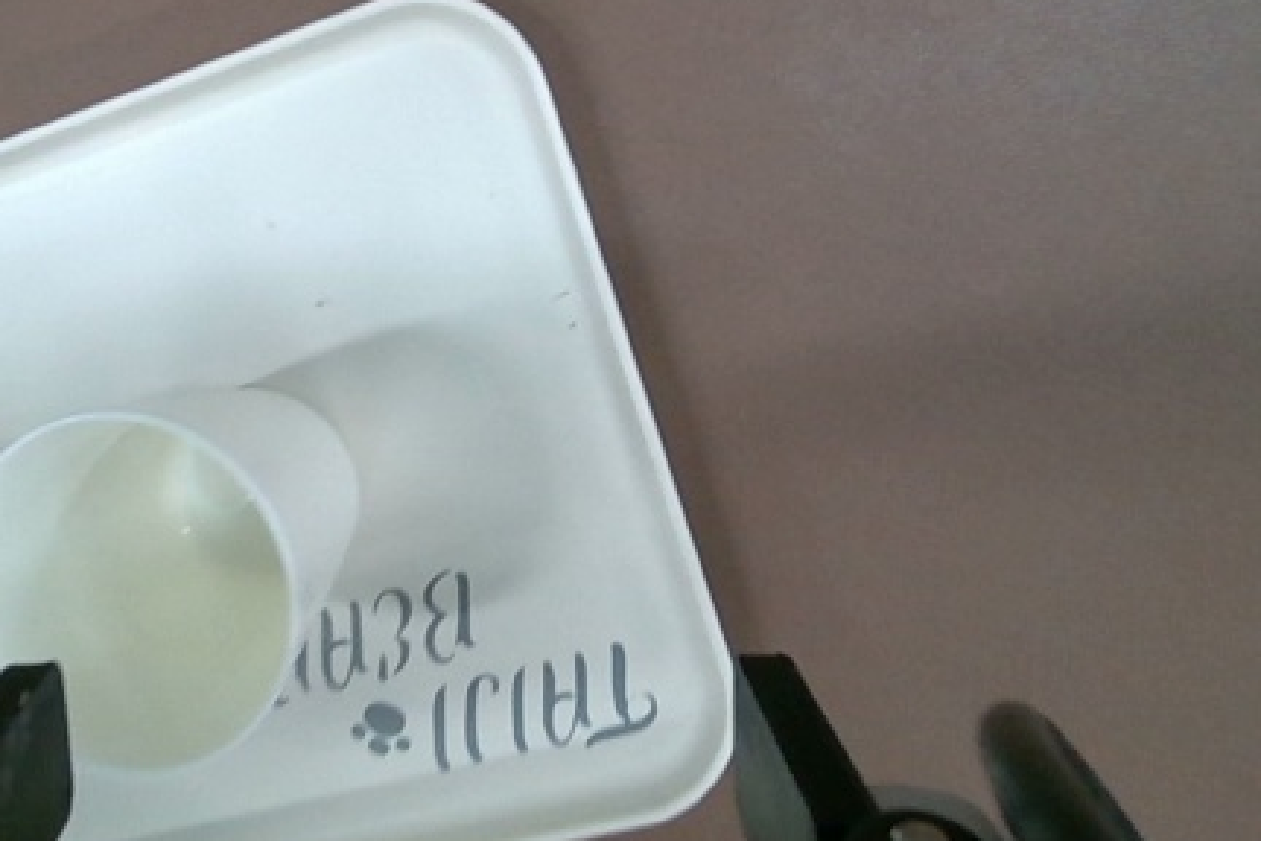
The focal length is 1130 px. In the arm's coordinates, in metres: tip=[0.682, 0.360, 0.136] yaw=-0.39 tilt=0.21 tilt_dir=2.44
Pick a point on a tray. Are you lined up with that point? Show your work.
Tray: pixel (334, 217)
Where the gripper would land: (531, 465)
Offset right in the image ≈ -0.052 m
Offset up in the image ≈ 0.065 m
Image right, in the arm's axes = (cos(yaw), sin(yaw)) = (cos(-0.39), sin(-0.39)) = (0.925, -0.380)
Image up, in the arm's axes = (-sin(yaw), cos(yaw)) = (0.380, 0.925)
Move = offset right × image right + offset up × image up = -0.052 × (0.925, -0.380) + 0.065 × (0.380, 0.925) = (-0.023, 0.080) m
Goal = tip + move = (0.682, 0.360) + (-0.023, 0.080) = (0.659, 0.440) m
Length of the move = √((-0.023)² + 0.080²) = 0.083 m
Lined up (within 0.02 m)? 0.083 ≥ 0.02, so no
